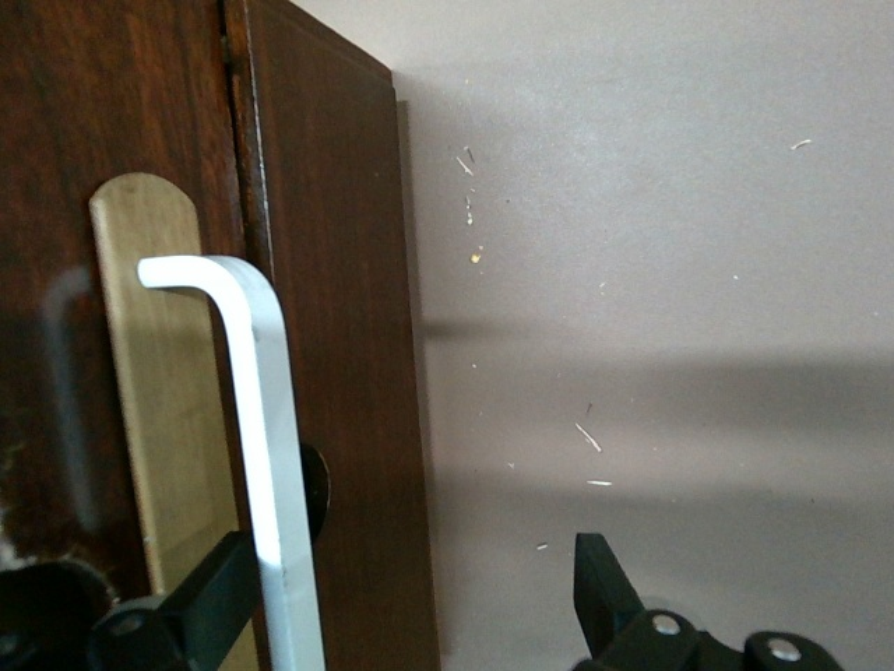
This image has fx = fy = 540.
For a straight-on approach to the white handle, shift the end effector 1 inch to the left and 3 inches up.
